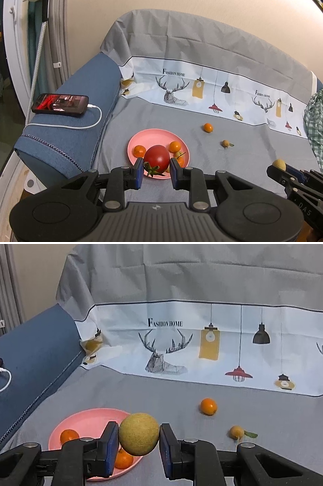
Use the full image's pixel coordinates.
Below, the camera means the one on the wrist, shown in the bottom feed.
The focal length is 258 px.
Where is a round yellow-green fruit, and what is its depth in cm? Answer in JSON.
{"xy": [138, 434], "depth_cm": 13.2}
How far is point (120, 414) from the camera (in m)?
0.56
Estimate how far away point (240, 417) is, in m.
0.55
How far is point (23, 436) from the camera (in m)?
0.49
